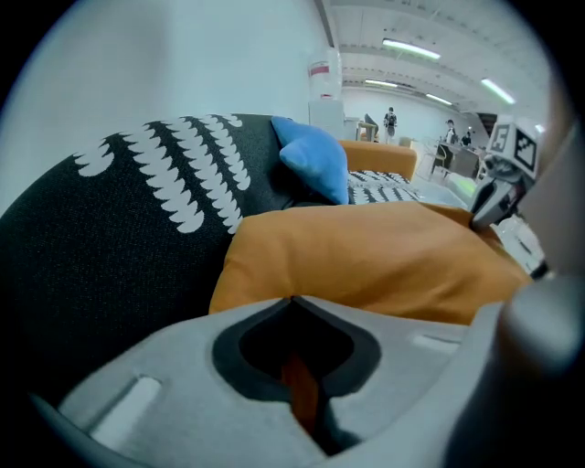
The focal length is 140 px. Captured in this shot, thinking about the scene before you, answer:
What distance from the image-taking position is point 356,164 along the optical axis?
0.61 m

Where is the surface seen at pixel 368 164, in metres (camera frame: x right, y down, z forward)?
(0.368, -0.330, 0.592)

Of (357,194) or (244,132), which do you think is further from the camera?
(357,194)

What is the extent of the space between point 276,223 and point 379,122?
5.99 metres

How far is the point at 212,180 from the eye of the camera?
0.20 metres

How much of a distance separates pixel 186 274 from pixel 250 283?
0.366 feet

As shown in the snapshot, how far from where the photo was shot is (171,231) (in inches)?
5.62

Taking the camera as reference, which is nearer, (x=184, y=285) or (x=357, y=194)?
(x=184, y=285)

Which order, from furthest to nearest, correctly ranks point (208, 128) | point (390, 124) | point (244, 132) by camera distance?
point (390, 124) > point (244, 132) > point (208, 128)

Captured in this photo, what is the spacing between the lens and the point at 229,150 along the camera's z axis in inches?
8.96

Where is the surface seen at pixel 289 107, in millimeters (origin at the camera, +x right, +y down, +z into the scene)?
(-24, -668, 590)

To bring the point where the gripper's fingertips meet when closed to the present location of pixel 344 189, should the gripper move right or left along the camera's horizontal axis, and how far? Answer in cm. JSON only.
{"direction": "right", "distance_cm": 13.9}

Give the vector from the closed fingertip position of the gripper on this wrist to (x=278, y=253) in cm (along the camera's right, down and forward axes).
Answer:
(-2.3, -3.2, 2.3)

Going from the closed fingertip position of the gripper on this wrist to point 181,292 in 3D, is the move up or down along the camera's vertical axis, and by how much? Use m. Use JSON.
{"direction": "down", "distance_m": 0.028}

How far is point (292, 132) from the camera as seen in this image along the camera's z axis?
360 millimetres

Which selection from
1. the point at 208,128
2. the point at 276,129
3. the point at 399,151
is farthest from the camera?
the point at 399,151

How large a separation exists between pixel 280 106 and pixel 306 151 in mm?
433

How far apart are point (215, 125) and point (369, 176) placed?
1.946ft

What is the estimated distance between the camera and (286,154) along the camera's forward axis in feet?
0.93

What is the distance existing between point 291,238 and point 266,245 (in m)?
0.03

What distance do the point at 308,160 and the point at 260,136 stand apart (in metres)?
0.14

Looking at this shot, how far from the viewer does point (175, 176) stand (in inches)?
5.78

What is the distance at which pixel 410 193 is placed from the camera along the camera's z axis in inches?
18.17

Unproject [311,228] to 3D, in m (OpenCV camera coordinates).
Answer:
(0.018, -0.003, 0.139)

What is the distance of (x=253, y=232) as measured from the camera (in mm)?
154

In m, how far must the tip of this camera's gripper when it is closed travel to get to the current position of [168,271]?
0.17

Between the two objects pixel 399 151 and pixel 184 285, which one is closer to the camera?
pixel 184 285
